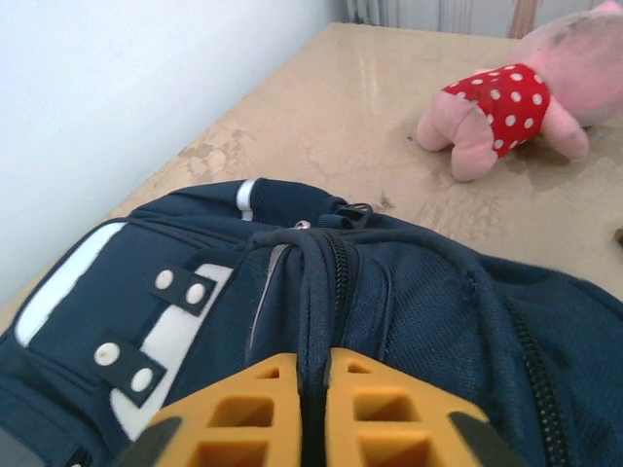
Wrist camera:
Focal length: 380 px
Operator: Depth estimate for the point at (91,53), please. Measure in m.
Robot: The point at (91,53) sits about 0.40 meters away.
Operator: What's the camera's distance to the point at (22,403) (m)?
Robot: 0.19 meters.
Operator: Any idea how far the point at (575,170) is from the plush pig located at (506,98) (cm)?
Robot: I'd say 9 centimeters.
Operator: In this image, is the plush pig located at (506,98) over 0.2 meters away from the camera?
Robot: yes
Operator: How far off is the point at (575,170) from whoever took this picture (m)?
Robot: It's about 0.32 meters away.
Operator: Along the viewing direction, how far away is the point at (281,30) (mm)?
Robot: Roughly 593 millimeters.
